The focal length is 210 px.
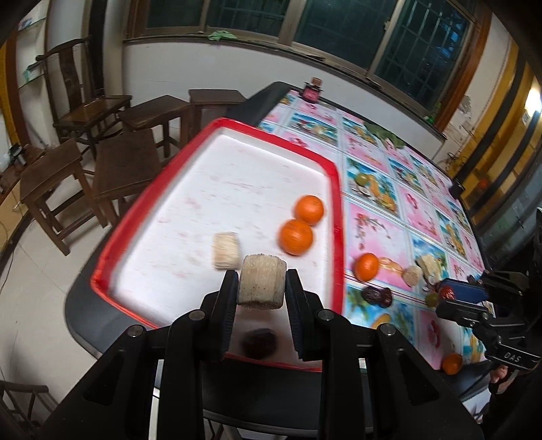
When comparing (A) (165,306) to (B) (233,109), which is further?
(B) (233,109)

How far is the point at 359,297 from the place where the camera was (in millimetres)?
213

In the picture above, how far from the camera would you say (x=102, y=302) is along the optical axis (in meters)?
0.139

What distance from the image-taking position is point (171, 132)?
4.673ft

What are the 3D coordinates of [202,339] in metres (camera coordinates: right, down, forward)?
(-0.022, 0.045, 0.068)

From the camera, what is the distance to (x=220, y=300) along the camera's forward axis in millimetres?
91

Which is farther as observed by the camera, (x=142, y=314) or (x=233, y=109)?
(x=233, y=109)

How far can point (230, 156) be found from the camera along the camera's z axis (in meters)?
0.292

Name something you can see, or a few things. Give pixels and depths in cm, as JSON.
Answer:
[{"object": "dark date", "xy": [377, 296], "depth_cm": 20.1}, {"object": "beige sugarcane chunk", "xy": [260, 286], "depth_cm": 10.7}, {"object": "red-rimmed white tray", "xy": [335, 190], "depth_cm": 28.7}]

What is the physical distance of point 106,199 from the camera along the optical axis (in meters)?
0.563

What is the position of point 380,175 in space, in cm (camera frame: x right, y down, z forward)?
(27.4, -10.6, 41.1)

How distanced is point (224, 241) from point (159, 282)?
0.070 metres

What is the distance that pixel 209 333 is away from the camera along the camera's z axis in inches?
2.79

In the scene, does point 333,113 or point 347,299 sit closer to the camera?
point 347,299

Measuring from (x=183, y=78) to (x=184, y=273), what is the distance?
1698 mm

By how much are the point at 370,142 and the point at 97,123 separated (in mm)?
1293

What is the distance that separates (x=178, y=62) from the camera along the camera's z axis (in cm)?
117.2

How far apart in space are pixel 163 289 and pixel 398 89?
1807 millimetres
